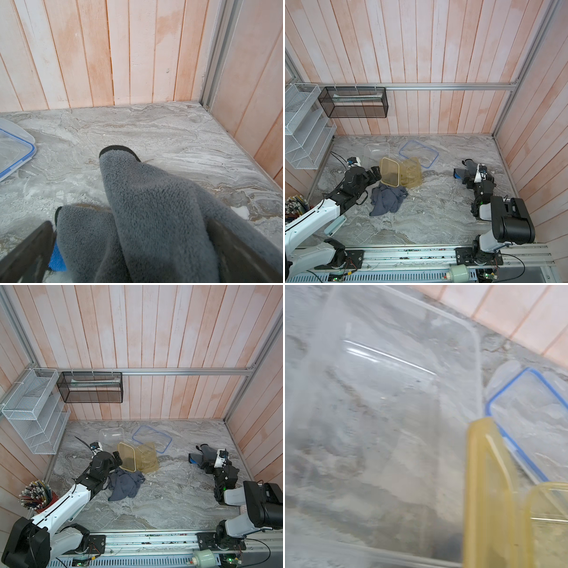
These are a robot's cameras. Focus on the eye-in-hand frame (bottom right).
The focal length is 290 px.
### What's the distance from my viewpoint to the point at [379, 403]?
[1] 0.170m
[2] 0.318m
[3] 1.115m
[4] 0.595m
[2] 0.318m

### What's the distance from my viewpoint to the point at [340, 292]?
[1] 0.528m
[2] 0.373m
[2] 0.373m

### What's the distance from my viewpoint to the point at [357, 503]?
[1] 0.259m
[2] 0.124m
[1] 0.259m

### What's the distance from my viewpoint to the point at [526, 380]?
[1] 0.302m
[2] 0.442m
[2] 0.442m

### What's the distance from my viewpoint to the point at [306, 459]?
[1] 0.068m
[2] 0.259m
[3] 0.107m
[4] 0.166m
[2] 0.259m

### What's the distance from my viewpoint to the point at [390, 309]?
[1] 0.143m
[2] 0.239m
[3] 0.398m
[3] 0.398m

